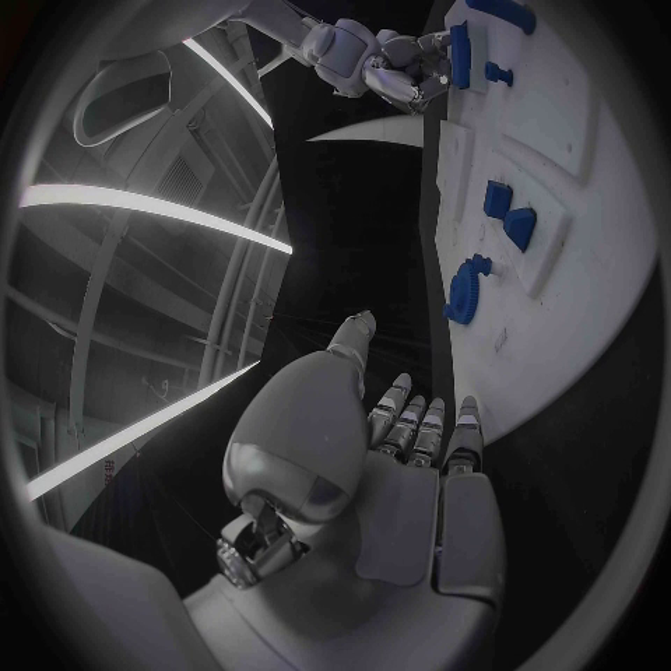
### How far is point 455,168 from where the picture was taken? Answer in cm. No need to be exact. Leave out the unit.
19

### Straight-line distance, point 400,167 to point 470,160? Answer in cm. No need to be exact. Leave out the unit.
112

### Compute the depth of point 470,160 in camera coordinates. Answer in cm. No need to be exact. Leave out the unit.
16

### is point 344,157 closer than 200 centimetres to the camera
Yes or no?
yes

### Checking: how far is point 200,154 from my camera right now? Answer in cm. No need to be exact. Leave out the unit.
155

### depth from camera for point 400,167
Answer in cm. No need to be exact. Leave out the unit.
100

